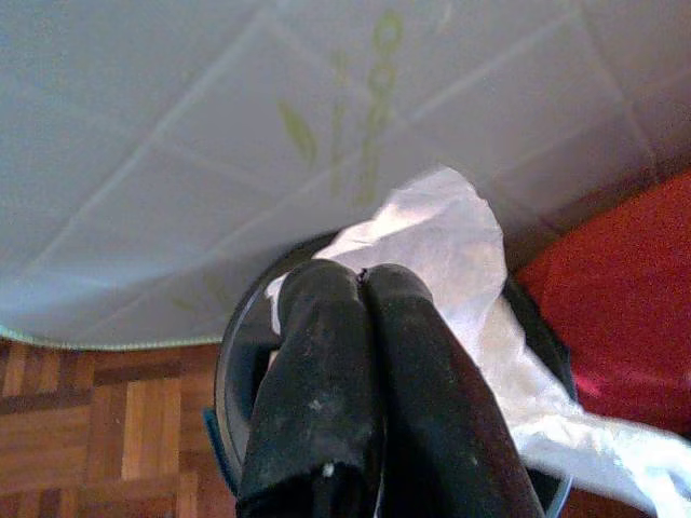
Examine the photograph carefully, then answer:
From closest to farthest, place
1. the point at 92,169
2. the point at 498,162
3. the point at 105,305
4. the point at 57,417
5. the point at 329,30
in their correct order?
the point at 329,30
the point at 92,169
the point at 498,162
the point at 105,305
the point at 57,417

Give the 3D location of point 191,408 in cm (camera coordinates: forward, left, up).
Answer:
(62.8, 22.1, -22.2)

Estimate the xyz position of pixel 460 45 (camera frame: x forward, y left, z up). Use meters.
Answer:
(0.226, -0.060, 0.108)

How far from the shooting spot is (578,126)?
308 mm

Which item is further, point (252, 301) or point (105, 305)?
point (105, 305)

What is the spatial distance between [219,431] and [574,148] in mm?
362

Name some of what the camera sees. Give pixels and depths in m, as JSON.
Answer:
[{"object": "black bin", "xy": [242, 356], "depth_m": 0.362}]

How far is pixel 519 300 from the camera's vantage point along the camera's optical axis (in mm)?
398

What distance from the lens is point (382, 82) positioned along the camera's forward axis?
0.794 feet

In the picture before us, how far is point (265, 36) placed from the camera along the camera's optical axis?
0.203m

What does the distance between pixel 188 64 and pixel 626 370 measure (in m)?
0.379

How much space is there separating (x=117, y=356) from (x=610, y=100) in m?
0.681

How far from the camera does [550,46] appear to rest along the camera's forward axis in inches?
9.33

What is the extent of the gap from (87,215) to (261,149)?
0.146m

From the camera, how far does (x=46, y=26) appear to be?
18.4 cm

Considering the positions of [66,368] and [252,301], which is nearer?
[252,301]

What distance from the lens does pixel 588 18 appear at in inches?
8.81

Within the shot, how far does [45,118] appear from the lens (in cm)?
22.9
